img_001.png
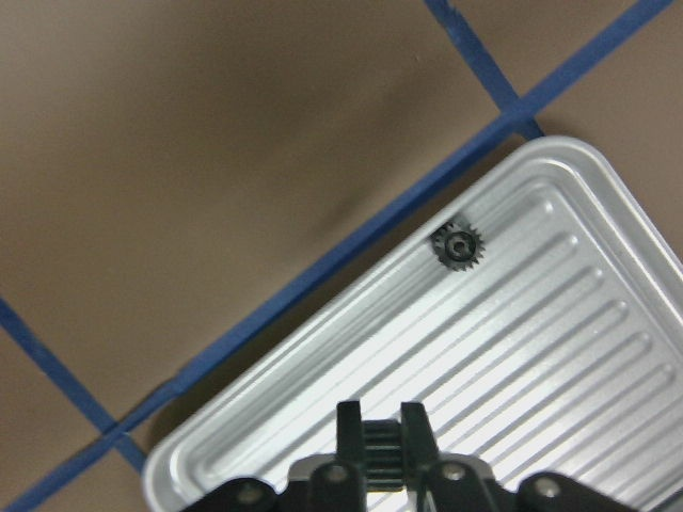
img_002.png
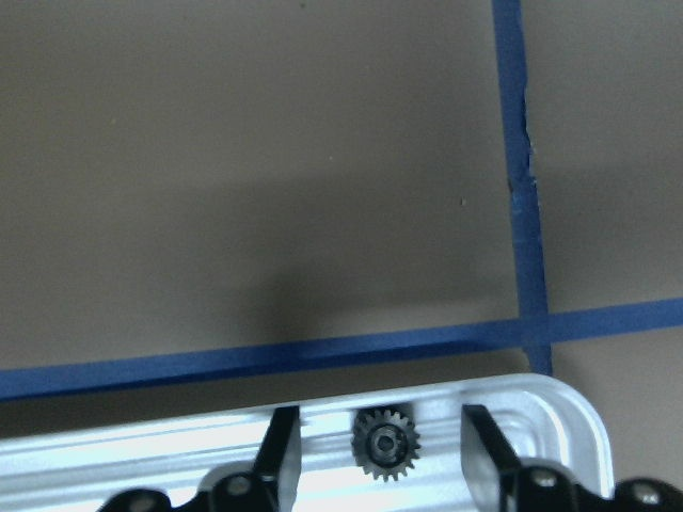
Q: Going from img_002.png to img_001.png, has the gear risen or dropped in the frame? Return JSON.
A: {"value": "risen"}
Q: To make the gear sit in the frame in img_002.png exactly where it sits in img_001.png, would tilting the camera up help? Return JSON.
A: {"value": "no"}
